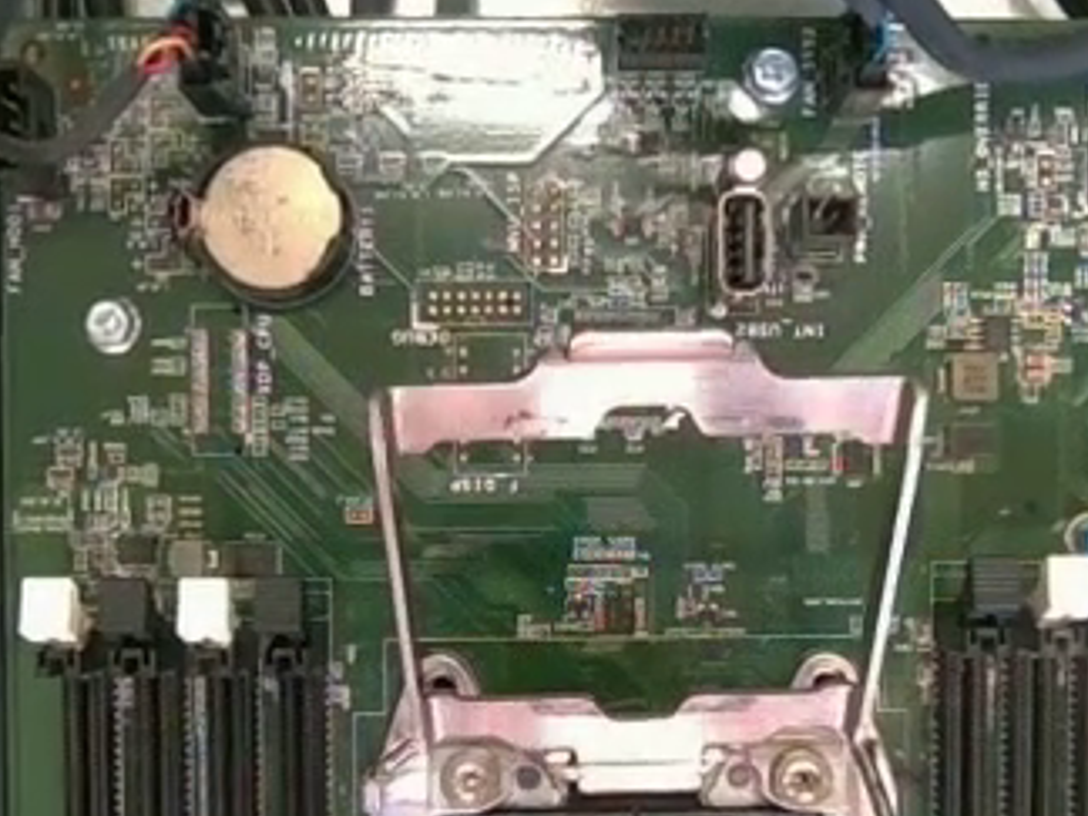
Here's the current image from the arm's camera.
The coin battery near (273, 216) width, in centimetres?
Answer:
2.3 centimetres
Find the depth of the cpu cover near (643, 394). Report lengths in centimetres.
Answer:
19.0 centimetres
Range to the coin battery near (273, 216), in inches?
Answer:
7.3 inches
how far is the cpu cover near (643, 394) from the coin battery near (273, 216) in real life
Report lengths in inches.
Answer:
2.2 inches
